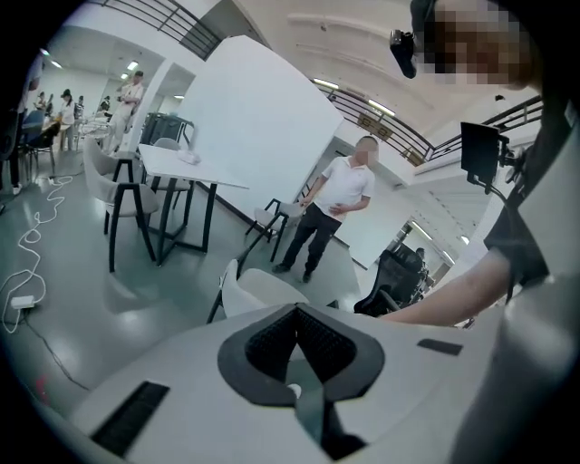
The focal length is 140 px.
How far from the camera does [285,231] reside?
2.74 metres

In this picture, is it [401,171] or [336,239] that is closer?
[401,171]

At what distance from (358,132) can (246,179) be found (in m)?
2.81

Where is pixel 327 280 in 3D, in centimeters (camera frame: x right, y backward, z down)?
(56.1, -208.9, 73.6)

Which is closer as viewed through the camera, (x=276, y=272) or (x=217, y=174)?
(x=217, y=174)

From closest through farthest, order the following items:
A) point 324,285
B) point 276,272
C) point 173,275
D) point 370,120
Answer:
1. point 173,275
2. point 276,272
3. point 324,285
4. point 370,120

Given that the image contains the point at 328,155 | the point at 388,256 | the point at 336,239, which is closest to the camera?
the point at 388,256

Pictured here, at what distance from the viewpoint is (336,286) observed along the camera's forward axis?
2.07 m

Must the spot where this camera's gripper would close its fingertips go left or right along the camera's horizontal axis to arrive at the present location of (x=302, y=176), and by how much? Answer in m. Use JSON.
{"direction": "right", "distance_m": 0.128}

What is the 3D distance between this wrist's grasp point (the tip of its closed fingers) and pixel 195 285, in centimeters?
113.0

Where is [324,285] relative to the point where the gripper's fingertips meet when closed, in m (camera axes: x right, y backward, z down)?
(0.472, -1.820, 0.696)

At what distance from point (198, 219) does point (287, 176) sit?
4.407ft

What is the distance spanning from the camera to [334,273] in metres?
2.44

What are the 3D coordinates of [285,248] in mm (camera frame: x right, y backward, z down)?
(-116, -2143, 226)

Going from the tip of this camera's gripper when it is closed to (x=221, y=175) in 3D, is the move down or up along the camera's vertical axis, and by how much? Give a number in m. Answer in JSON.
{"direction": "up", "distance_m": 0.492}

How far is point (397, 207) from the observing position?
3.63m

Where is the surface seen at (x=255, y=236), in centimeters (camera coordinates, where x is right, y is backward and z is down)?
(-55.2, -198.6, 2.4)

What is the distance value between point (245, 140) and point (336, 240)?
12.397 ft

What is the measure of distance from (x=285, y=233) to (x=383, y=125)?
12.312ft

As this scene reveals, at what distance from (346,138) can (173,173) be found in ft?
11.47

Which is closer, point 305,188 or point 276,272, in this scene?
point 276,272

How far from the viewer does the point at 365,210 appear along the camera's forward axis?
3.92 meters

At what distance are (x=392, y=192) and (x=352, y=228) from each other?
5.585ft

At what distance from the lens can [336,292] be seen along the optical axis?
1.94 m

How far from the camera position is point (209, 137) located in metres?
2.02

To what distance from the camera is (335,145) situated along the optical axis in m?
3.59

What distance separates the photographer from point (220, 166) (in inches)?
82.92
